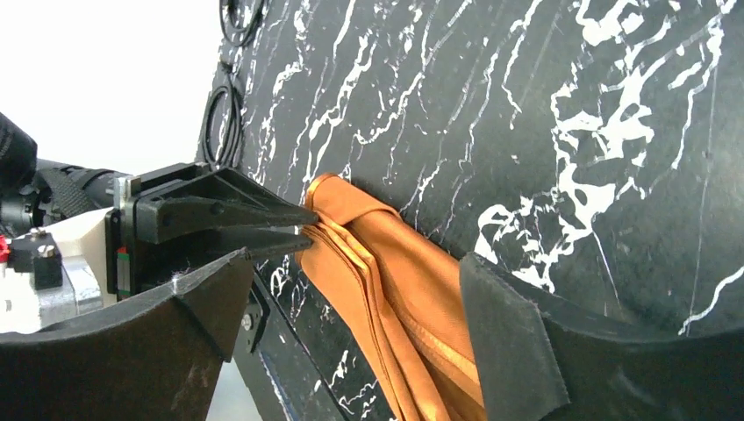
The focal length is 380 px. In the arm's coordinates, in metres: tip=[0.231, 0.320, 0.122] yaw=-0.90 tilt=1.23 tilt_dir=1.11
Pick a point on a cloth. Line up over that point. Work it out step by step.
Cloth: at (386, 276)
Going straight down, the gripper lands at: (500, 262)
Offset right in the image ≈ -0.081 m
Offset up in the image ≈ -0.009 m
Image right, in the arm's axes = (cos(yaw), sin(yaw)) = (cos(-0.90), sin(-0.90)) = (0.622, -0.783)
Image up, in the arm's axes = (-sin(yaw), cos(yaw)) = (0.783, 0.622)
Move = offset right × image right + offset up × image up = -0.081 × (0.622, -0.783) + (-0.009) × (0.783, 0.622) = (-0.057, 0.058) m
New position = tip + move = (0.231, 0.320) + (-0.057, 0.058) = (0.174, 0.378) m
Distance to move = √((-0.057)² + 0.058²) = 0.081 m
Already lined up (within 0.02 m)? 0.081 ≥ 0.02, so no
